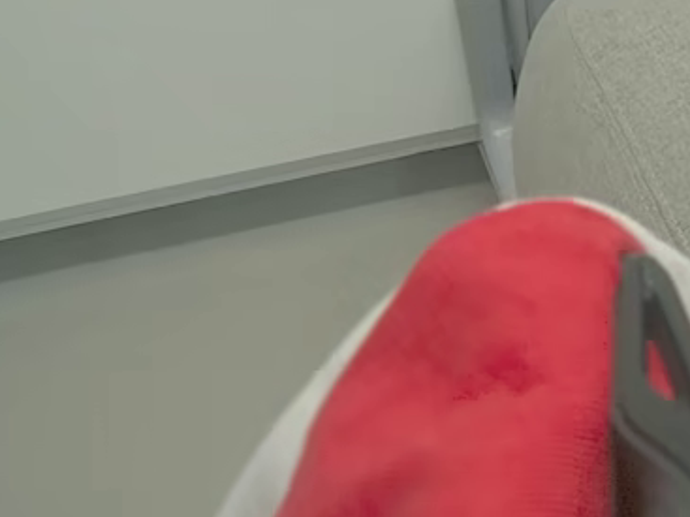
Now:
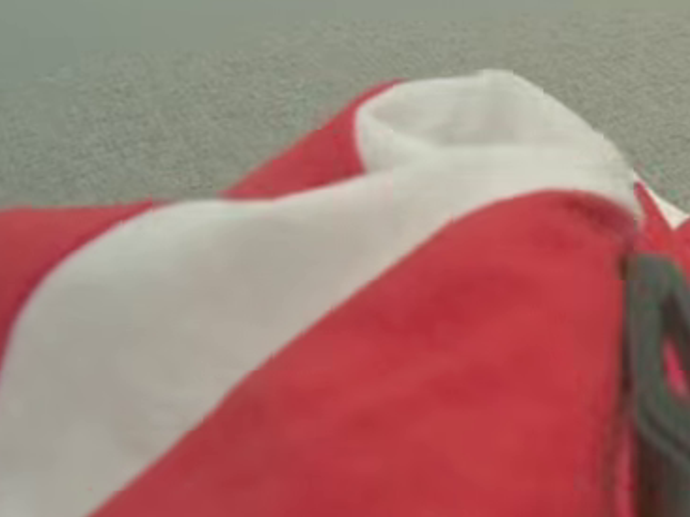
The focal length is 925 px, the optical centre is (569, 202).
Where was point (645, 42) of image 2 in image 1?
out of view
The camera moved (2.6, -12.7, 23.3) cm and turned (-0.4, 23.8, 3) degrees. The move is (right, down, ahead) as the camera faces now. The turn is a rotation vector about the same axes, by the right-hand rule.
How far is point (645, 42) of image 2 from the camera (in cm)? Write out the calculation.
Match in image 1: out of view, so can't triangulate
Estimated depth ≈ 35.2 cm
